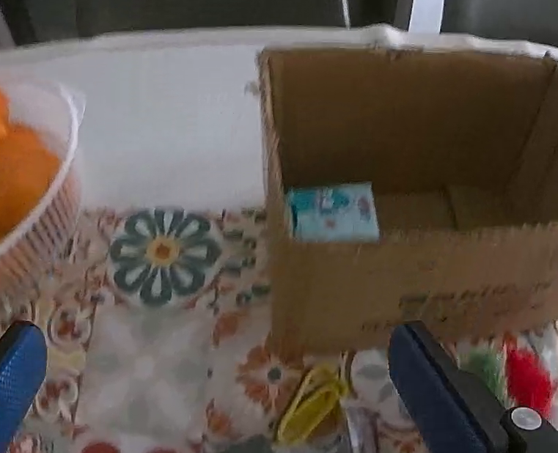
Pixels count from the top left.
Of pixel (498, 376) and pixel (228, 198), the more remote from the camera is pixel (228, 198).
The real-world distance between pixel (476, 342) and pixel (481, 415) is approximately 10.6 in.
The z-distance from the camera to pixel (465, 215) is 14.5 in.
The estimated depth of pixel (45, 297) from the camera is 13.0 in.
